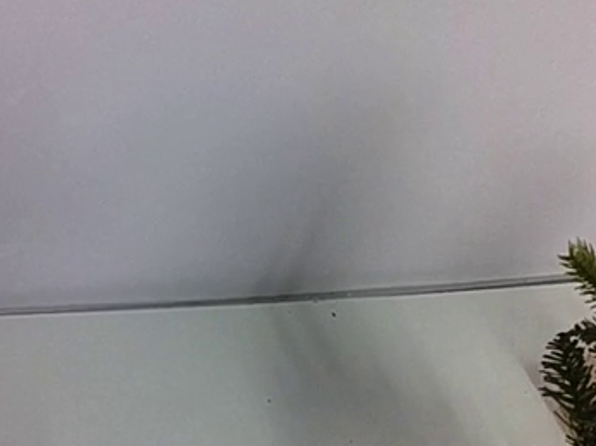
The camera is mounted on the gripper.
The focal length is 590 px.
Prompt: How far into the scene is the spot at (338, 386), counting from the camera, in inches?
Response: 21.0

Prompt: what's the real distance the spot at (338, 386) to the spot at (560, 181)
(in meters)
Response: 0.394

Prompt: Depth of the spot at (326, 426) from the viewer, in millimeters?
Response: 492

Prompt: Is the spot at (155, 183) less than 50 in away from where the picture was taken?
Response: Yes

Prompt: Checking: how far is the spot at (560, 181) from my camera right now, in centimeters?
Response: 69.2

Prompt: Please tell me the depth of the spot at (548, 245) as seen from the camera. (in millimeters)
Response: 765

